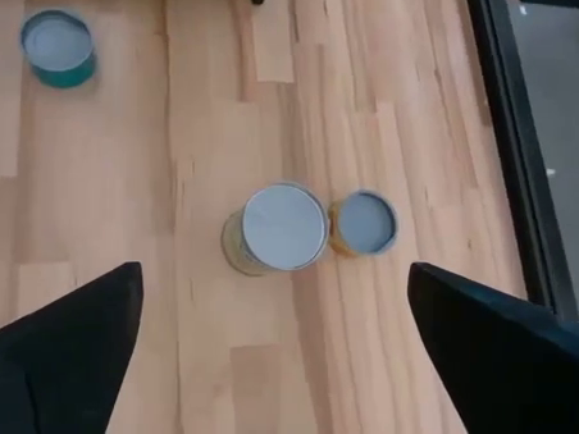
Of two statements, 'the short teal tin located at (57, 37) is left of the centre' and 'the short teal tin located at (57, 37) is right of the centre', which is true, the second or the first? the first
Would pulling the short teal tin located at (57, 37) to the right bring it closer to the centre of the photo? yes
